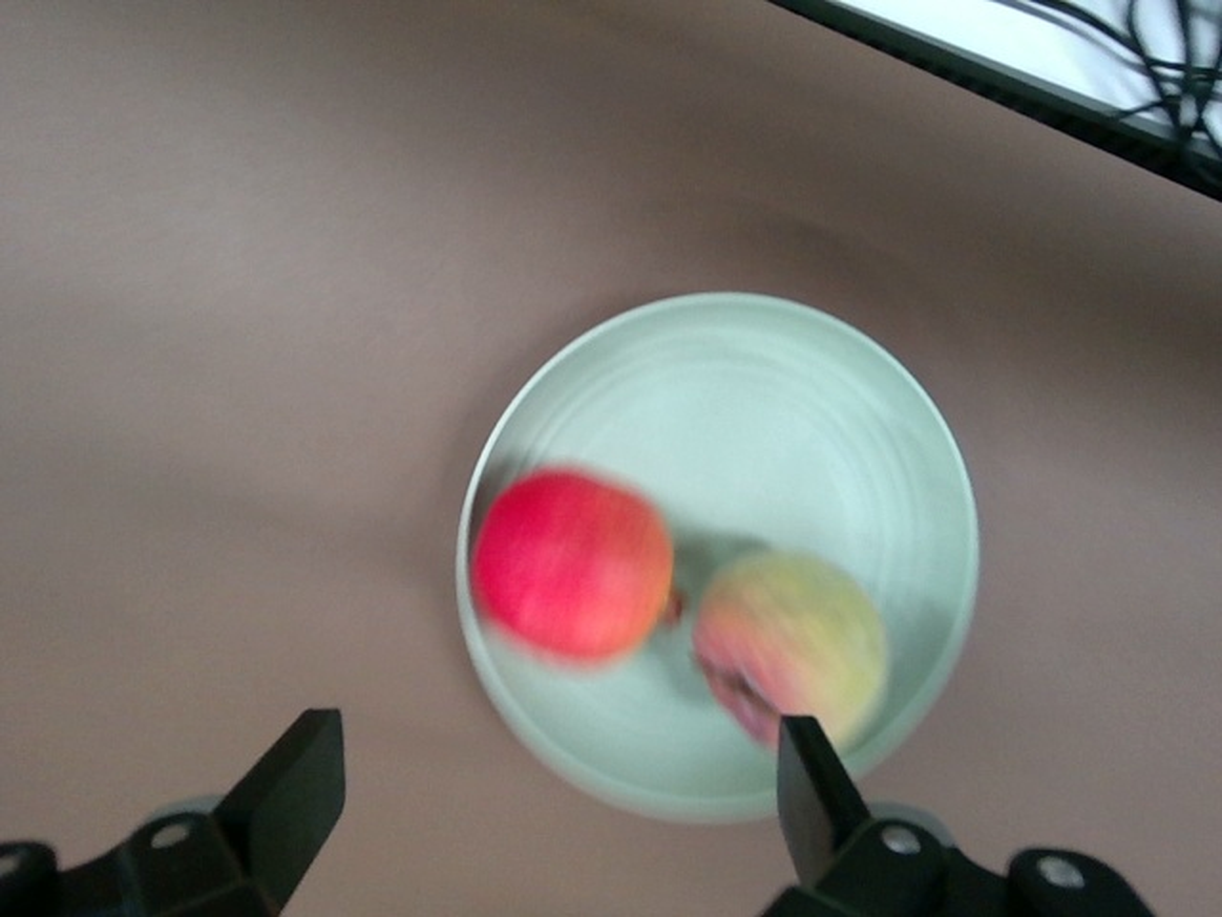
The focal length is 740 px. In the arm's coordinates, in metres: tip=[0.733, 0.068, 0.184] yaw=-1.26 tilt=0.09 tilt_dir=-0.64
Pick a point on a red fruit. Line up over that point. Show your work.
Red fruit: pixel (575, 553)
Spot straight below the gripper: (561, 609)
Gap right in the image ≈ 0.005 m
Gap up in the image ≈ 0.020 m
Image right, in the arm's axes = (cos(yaw), sin(yaw)) = (cos(-1.26), sin(-1.26)) = (0.306, -0.952)
Image up, in the arm's axes = (-sin(yaw), cos(yaw)) = (0.952, 0.306)
Move = gap right · image right + gap up · image up = 0.005 · (0.306, -0.952) + 0.020 · (0.952, 0.306) = (0.021, 0.001) m
Target = tip + move = (0.733, 0.068) + (0.021, 0.001) = (0.754, 0.069) m
Length of the move = √(0.021² + 0.001²) = 0.021 m
Lined up already (within 0.02 m)? 0.021 ≥ 0.02, so no
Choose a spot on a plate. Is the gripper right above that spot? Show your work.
Plate: pixel (745, 409)
Spot straight below the gripper: (561, 609)
Gap right in the image ≈ 0.086 m
Gap up in the image ≈ 0.072 m
Image right, in the arm's axes = (cos(yaw), sin(yaw)) = (cos(-1.26), sin(-1.26)) = (0.306, -0.952)
Image up, in the arm's axes = (-sin(yaw), cos(yaw)) = (0.952, 0.306)
Move = gap right · image right + gap up · image up = 0.086 · (0.306, -0.952) + 0.072 · (0.952, 0.306) = (0.095, -0.060) m
Target = tip + move = (0.733, 0.068) + (0.095, -0.060) = (0.828, 0.008) m
Length of the move = √(0.095² + (-0.060)²) = 0.112 m
Lined up (within 0.02 m)? 0.112 ≥ 0.02, so no
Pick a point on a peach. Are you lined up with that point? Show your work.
Peach: pixel (787, 635)
Spot straight below the gripper: (561, 609)
Gap right in the image ≈ 0.086 m
Gap up in the image ≈ -0.014 m
Image right, in the arm's axes = (cos(yaw), sin(yaw)) = (cos(-1.26), sin(-1.26)) = (0.306, -0.952)
Image up, in the arm's axes = (-sin(yaw), cos(yaw)) = (0.952, 0.306)
Move = gap right · image right + gap up · image up = 0.086 · (0.306, -0.952) + (-0.014) · (0.952, 0.306) = (0.013, -0.086) m
Target = tip + move = (0.733, 0.068) + (0.013, -0.086) = (0.746, -0.018) m
Length of the move = √(0.013² + (-0.086)²) = 0.087 m
Lined up (within 0.02 m)? 0.087 ≥ 0.02, so no
